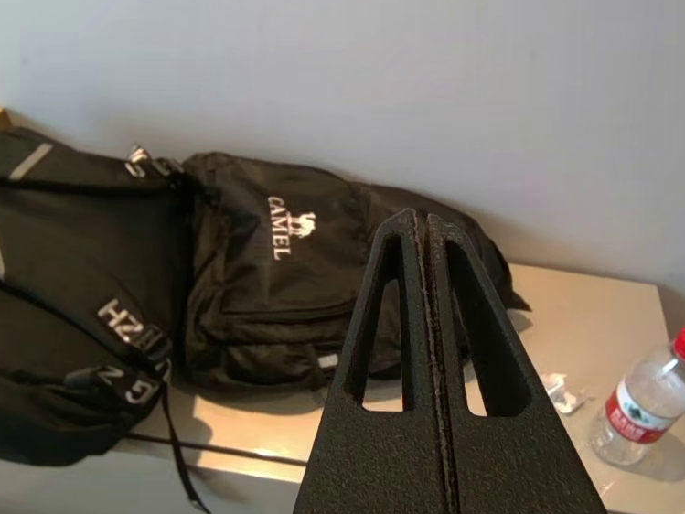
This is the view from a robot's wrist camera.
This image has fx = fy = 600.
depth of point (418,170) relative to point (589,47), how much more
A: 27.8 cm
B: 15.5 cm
B
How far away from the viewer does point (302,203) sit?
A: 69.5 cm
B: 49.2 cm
A
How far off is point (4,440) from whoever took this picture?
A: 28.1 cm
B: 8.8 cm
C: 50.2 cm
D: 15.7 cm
C
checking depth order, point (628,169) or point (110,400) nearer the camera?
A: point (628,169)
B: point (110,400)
B
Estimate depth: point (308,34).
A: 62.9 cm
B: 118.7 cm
A
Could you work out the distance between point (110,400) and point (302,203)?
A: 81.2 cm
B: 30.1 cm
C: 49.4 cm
B
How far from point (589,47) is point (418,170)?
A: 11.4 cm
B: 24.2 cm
B
